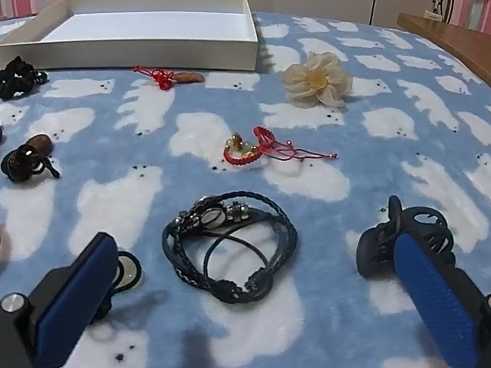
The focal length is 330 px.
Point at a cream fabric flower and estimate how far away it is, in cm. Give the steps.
Location: (321, 80)
Opposite edges: (281, 79), (352, 80)
Size in pixels = sqrt((352 - 281)^2 + (80 - 79)^2) = 71 px
Physical size: about 7.0 cm
Depth = focal length * physical size / size in pixels = 330 * 7.0 / 71 = 32.5 cm
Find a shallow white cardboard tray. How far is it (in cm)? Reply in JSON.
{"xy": [173, 26], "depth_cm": 47.2}
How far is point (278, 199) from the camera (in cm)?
20.9
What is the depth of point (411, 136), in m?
0.281
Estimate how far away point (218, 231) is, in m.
0.183
